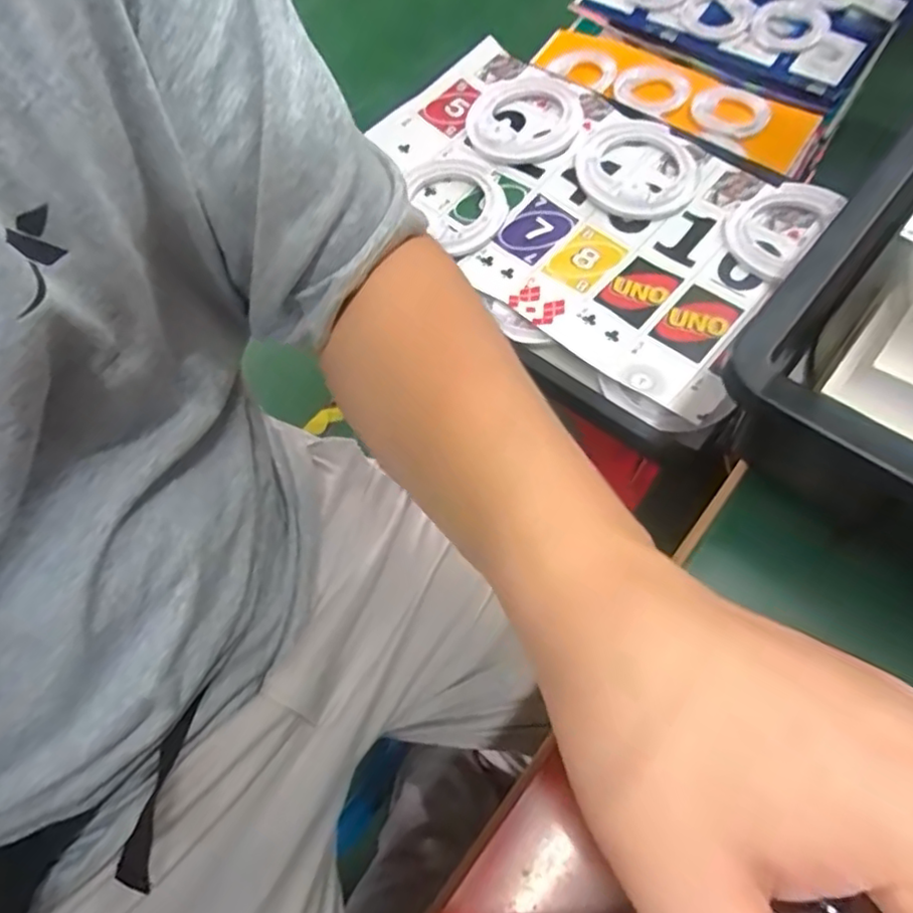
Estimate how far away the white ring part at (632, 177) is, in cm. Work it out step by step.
Edges: (574, 170), (700, 170)
Actual size ≈ 13.9 cm
Size in the image = 700 - 574 = 126 px
Focal length ≈ 640 px
Depth = focal length * actual size / size in the image = 640 * 13.9 / 126 = 70.6 cm
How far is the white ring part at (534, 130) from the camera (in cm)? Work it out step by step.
Edges: (465, 121), (583, 121)
Actual size ≈ 13.9 cm
Size in the image = 583 - 465 = 118 px
Depth = focal length * actual size / size in the image = 640 * 13.9 / 118 = 75.4 cm
